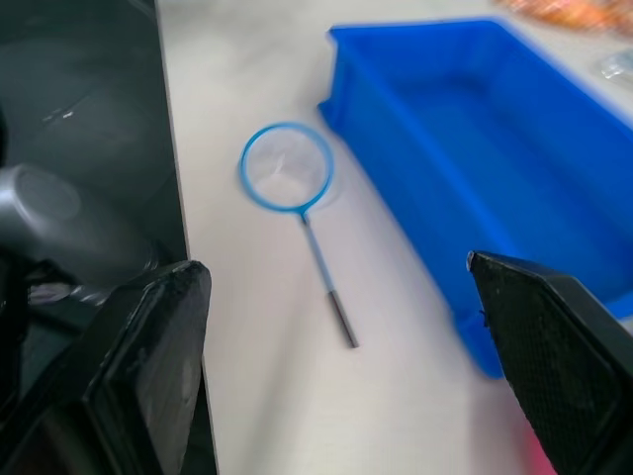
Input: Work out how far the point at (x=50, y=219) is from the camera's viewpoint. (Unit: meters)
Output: Maybe 0.352 meters.
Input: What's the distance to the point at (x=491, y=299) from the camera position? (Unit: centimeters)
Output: About 8.9 centimeters.
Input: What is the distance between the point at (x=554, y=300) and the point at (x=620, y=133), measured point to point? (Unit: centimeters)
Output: roughly 33.5 centimeters
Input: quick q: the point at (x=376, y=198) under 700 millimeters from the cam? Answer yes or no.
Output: Yes.
